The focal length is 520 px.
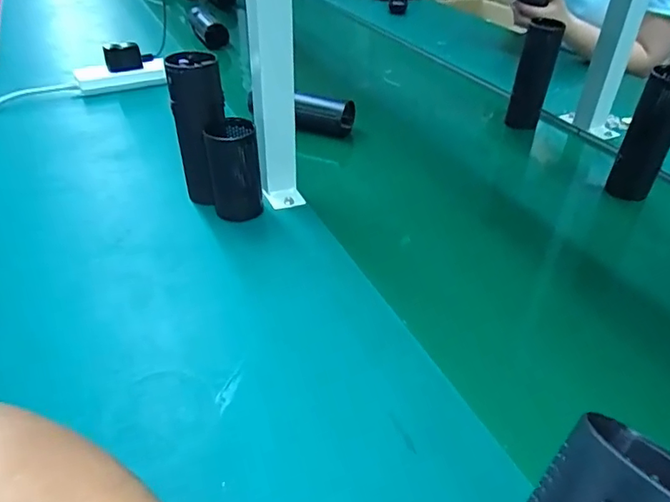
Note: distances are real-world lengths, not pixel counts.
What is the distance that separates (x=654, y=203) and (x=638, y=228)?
39 millimetres

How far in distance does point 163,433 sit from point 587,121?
2.520 ft

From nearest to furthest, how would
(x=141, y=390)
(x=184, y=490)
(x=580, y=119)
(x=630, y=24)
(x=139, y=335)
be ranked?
(x=184, y=490) → (x=141, y=390) → (x=139, y=335) → (x=630, y=24) → (x=580, y=119)

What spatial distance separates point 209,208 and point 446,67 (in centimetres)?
75.6

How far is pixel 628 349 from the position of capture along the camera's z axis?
0.616m

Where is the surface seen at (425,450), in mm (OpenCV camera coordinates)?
(65, 143, 370)

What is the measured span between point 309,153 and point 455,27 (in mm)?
755

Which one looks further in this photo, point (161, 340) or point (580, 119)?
point (580, 119)

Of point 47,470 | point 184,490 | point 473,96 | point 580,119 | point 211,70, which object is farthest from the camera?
point 473,96

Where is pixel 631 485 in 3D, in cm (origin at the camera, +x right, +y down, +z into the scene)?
(8.2, 6.5, 13.9)

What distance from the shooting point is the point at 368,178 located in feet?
2.603

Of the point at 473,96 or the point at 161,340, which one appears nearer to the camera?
the point at 161,340

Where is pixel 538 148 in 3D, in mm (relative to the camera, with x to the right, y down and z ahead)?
(553, -280, 1397)

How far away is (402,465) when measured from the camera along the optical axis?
1.189 ft

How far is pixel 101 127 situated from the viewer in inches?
31.23

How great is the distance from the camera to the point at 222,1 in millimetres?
1441

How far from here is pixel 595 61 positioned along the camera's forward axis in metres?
0.790

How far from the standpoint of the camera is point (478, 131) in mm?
1255

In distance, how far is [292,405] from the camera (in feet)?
1.343

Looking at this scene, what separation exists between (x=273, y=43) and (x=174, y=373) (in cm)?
34.9

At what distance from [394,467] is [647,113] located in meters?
0.535

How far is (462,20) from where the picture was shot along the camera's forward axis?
1.354m
